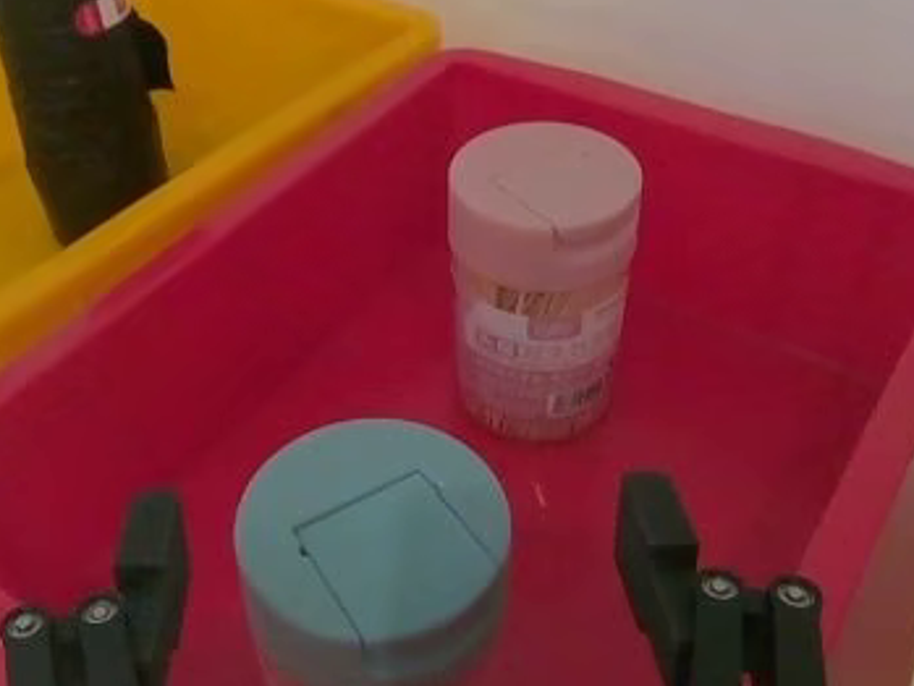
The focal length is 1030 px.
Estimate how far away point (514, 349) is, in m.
0.27
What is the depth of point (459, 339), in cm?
28.8
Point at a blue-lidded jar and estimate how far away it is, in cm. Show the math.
Location: (375, 569)
Edge pixels: (237, 562), (506, 562)
Size in the image = 506 - 237 = 269 px
Real size ≈ 4.6 cm
Depth = focal length · real size / size in the image = 1030 · 4.6 / 269 = 17.6 cm
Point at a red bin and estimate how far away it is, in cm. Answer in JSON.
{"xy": [886, 425], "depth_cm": 21.0}
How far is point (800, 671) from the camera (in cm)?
13.8
